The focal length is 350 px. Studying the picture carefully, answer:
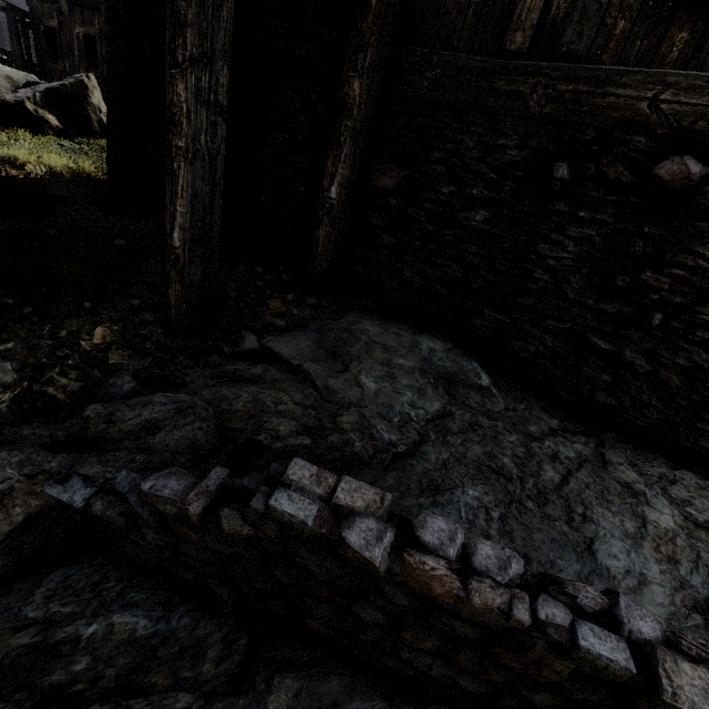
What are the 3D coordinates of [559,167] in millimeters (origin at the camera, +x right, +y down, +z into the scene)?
(1915, -1739, 3303)

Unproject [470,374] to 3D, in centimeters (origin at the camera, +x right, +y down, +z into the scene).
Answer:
(124, 22, 380)

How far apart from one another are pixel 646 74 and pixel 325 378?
3.67 m

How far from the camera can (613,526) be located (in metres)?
2.57

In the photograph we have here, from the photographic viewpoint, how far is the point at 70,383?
266 centimetres

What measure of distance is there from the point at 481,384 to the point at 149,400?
120 inches

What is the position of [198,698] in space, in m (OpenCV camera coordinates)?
(-0.65, 1.44, 1.49)

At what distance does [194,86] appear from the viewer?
256 centimetres

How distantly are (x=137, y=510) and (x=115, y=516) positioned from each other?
11.5 inches

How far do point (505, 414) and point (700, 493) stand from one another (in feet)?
5.60

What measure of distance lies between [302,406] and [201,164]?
2.10 meters

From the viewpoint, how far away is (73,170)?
6215mm

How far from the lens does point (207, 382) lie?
304 centimetres

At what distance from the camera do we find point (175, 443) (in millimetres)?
2195

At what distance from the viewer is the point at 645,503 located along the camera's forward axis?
9.41 feet

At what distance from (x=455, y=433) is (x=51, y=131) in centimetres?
1152

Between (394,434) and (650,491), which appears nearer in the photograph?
(394,434)

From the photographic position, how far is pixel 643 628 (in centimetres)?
120

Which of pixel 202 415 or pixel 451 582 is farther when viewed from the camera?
pixel 202 415

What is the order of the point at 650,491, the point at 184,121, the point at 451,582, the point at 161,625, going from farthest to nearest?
the point at 650,491, the point at 184,121, the point at 161,625, the point at 451,582

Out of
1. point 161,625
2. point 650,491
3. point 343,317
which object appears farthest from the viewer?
point 343,317

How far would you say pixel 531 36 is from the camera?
3164mm
